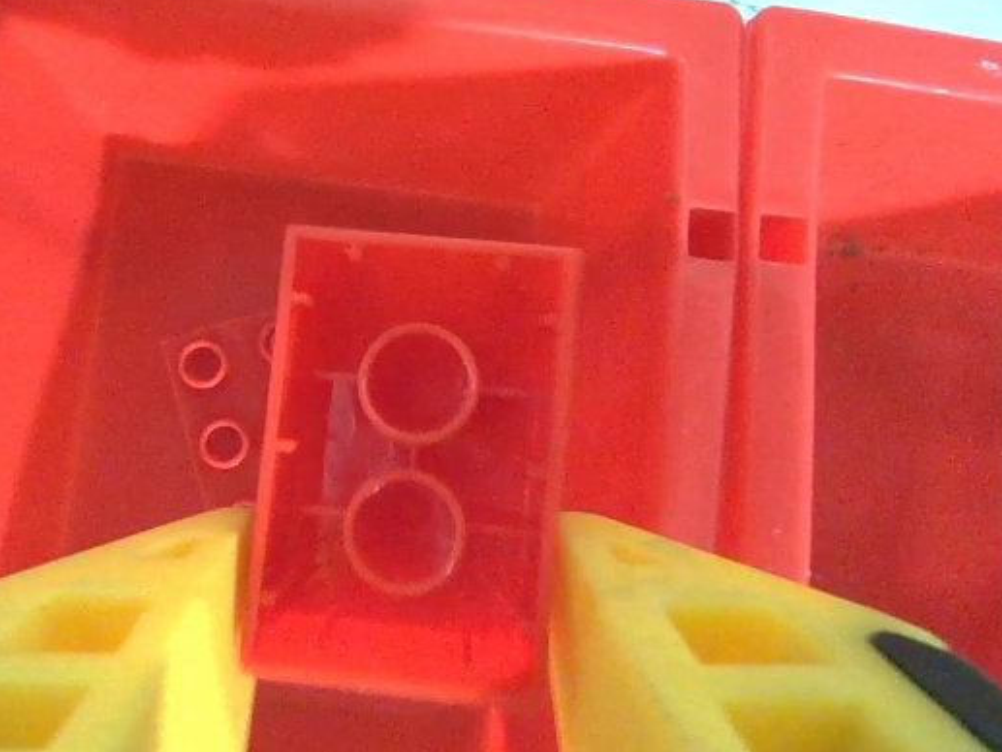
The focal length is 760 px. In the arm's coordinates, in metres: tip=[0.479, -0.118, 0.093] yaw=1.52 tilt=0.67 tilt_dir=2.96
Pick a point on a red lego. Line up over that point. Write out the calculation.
Red lego: pixel (409, 456)
Spot straight below the gripper: (404, 550)
Gap right in the image ~ -0.002 m
Gap up in the image ~ 0.013 m
Image right, in the arm's axes = (cos(yaw), sin(yaw)) = (cos(1.52), sin(1.52)) = (0.051, 0.999)
Image up, in the arm's axes = (-sin(yaw), cos(yaw)) = (-0.999, 0.051)
Move = gap right * image right + gap up * image up = -0.002 * (0.051, 0.999) + 0.013 * (-0.999, 0.051) = (-0.013, -0.001) m
Goal = tip + move = (0.479, -0.118) + (-0.013, -0.001) = (0.466, -0.119) m
Distance to move = sqrt((-0.013)**2 + (-0.001)**2) = 0.013 m
Lined up before the move (within 0.02 m)? 0.013 < 0.02, so yes
